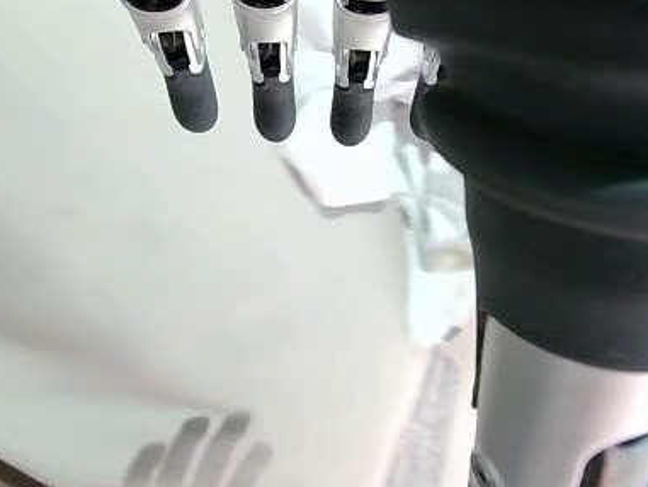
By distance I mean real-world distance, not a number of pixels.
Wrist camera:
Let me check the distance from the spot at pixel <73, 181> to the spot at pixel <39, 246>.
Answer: 1.4 inches
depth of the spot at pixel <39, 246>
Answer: 10.1 inches from the camera.
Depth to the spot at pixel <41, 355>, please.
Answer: Close to 11.2 inches.
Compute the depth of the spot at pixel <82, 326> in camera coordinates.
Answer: The depth is 11.0 inches.
